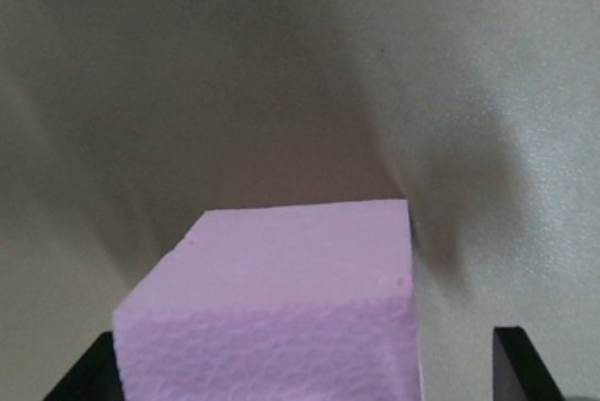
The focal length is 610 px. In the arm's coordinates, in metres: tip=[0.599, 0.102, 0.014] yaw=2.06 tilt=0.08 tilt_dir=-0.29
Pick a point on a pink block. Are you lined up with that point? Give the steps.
Pink block: pixel (281, 351)
Spot straight below the gripper: (315, 338)
Offset right in the picture: about -0.001 m
Offset up in the picture: about 0.024 m (measured parallel to the ground, though from here the point appears below the landing spot)
Picture right, in the arm's axes = (cos(yaw), sin(yaw)) = (cos(2.06), sin(2.06)) = (-0.470, 0.883)
Picture up, in the arm's axes = (-sin(yaw), cos(yaw)) = (-0.883, -0.470)
Move = offset right * picture right + offset up * picture up = -0.001 * (-0.470, 0.883) + 0.024 * (-0.883, -0.470) = (-0.021, -0.012) m
Goal = tip + move = (0.599, 0.102) + (-0.021, -0.012) = (0.578, 0.090) m
Distance to move = sqrt((-0.021)^2 + (-0.012)^2) = 0.024 m
Lined up (within 0.02 m)? 0.024 >= 0.02, so no
